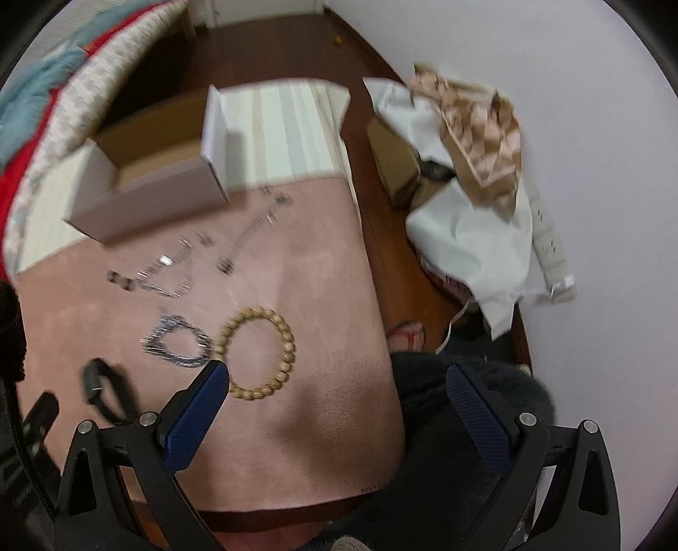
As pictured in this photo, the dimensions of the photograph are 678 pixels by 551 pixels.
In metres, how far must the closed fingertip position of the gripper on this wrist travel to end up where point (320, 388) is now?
0.098

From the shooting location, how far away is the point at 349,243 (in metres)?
0.246

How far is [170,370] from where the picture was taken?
198 millimetres

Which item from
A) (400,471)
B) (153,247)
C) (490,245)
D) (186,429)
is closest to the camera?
(186,429)

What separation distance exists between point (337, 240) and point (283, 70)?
1221mm

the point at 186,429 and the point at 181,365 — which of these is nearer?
the point at 186,429

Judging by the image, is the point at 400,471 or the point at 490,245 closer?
the point at 400,471

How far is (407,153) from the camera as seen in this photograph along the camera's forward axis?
58.6 cm

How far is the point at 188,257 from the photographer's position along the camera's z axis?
8.83 inches

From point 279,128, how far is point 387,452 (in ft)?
1.223

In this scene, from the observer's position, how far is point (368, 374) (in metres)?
0.221

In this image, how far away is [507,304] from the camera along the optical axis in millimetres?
533

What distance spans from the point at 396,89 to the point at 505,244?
0.563 metres

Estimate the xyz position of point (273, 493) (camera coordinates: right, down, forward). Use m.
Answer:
(-0.058, 0.190, 0.182)

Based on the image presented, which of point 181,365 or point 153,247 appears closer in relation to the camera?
point 181,365

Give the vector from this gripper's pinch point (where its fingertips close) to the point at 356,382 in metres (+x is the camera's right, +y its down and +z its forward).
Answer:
(0.016, 0.045, 0.088)

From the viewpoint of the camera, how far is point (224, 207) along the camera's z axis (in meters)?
0.240

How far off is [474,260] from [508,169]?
23.4cm

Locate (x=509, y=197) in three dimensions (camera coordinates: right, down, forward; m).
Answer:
(0.411, -0.215, 0.494)

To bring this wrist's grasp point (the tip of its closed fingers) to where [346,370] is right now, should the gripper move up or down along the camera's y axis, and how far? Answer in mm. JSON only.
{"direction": "down", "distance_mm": 35}

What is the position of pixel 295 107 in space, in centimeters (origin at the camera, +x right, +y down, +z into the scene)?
(-5.4, -24.0, 28.4)

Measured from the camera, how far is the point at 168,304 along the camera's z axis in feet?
0.695

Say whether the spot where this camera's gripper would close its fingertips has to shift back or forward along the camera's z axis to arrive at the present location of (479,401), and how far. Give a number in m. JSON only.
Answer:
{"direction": "back", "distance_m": 0.054}

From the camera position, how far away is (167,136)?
0.751ft

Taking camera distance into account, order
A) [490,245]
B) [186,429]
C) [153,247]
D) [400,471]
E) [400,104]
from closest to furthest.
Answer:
[186,429], [400,471], [153,247], [490,245], [400,104]

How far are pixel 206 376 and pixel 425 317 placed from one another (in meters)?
0.668

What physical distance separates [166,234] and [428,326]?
0.644m
